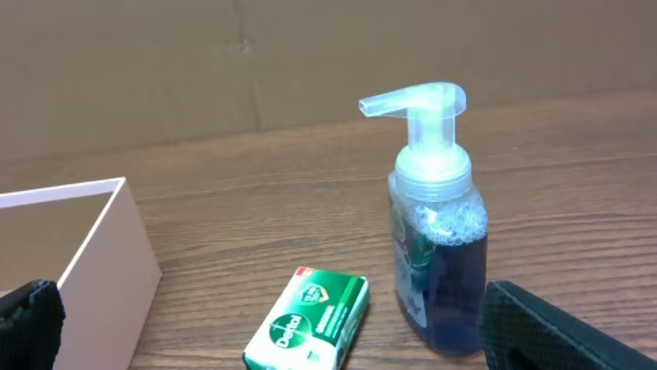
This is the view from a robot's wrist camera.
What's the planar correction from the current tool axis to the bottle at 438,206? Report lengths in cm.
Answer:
Right by 9.2 cm, then down by 5.6 cm
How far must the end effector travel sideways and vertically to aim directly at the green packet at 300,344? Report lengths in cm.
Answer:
Right by 2.2 cm, then down by 15.5 cm
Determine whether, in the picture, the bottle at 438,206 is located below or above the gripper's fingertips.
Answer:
Above
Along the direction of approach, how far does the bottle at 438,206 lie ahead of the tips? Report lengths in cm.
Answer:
Approximately 12.9 cm
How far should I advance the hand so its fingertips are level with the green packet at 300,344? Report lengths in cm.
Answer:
Approximately 12.6 cm
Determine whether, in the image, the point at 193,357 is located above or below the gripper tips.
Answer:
Below
